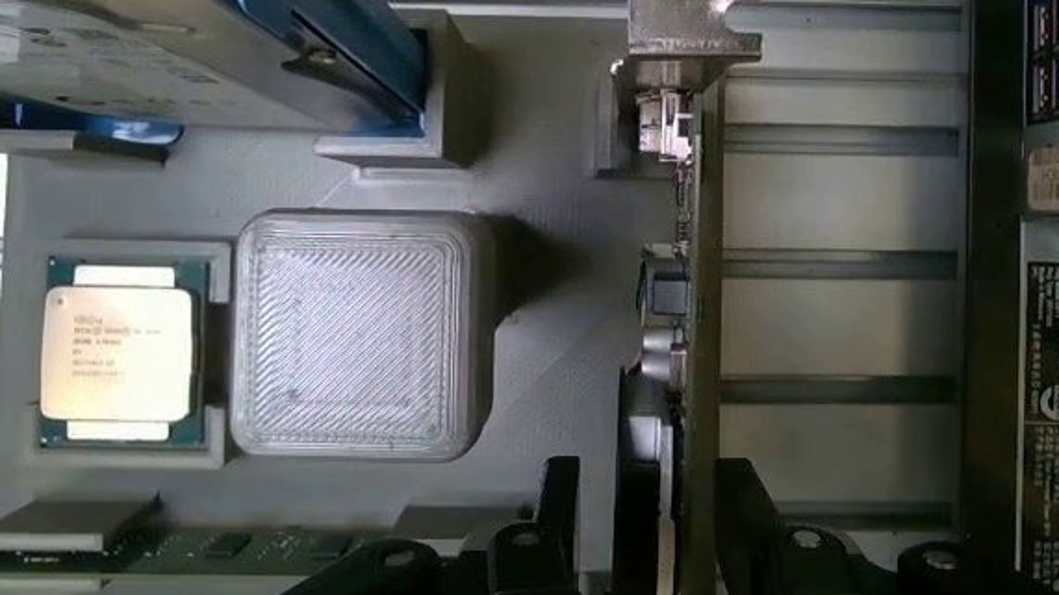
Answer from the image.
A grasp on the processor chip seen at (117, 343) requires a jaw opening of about 4.2 centimetres.
